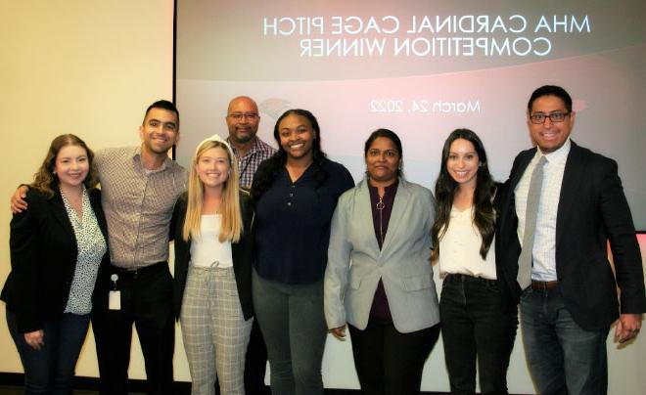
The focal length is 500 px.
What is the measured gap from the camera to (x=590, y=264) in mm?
2186

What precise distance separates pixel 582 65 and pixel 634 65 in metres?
0.34

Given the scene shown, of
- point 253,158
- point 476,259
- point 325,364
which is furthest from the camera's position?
point 325,364

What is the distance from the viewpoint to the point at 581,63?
3.53 meters

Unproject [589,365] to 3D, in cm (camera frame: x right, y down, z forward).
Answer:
(118, 74, 220)

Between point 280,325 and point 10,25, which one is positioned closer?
point 280,325

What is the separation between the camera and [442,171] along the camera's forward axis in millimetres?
2557

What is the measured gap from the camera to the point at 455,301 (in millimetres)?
2350

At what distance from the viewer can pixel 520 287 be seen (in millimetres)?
2369

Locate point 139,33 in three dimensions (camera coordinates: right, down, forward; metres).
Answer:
(-1.42, -1.27, 3.84)

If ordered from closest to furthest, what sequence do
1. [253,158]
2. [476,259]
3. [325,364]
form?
[476,259] → [253,158] → [325,364]

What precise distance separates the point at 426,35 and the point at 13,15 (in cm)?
325

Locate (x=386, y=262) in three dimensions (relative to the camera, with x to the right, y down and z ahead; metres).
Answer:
(0.31, 0.32, 2.40)

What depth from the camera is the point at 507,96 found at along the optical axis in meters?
3.58

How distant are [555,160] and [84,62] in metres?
3.47

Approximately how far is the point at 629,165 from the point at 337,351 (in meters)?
2.51

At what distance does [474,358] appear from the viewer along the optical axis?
2.38 metres

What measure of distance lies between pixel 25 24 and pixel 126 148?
6.58 ft

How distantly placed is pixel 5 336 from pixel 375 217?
343 cm

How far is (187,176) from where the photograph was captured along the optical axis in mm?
2861

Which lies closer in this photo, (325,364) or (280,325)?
(280,325)

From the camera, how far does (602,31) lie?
352 centimetres

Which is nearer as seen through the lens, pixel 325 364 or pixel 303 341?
pixel 303 341
